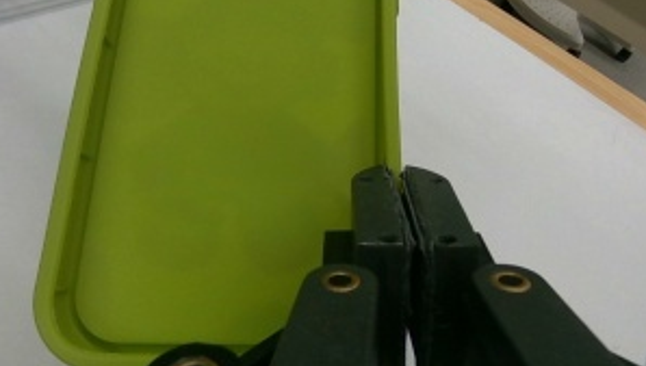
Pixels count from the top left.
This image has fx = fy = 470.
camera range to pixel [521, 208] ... 27.2 cm.
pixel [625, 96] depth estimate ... 43.8 cm.
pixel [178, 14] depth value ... 10.9 cm.
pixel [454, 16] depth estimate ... 39.7 cm.
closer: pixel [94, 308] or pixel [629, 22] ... Pixel [94, 308].
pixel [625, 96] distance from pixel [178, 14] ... 46.6 cm.
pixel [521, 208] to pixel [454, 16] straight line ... 20.3 cm.
